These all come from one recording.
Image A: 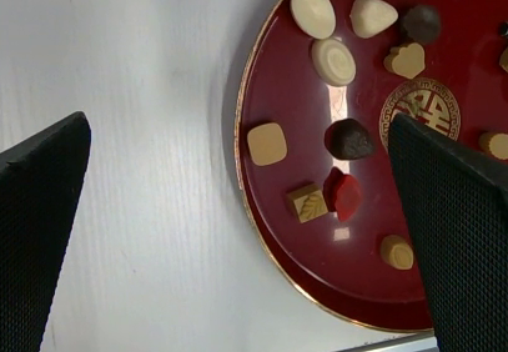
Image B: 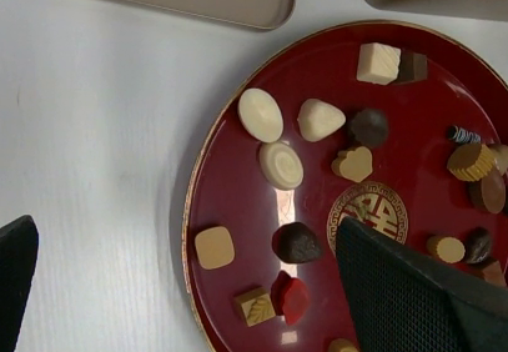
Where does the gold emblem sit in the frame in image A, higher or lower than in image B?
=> higher
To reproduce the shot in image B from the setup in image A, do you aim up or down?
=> up
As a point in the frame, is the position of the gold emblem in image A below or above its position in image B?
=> above
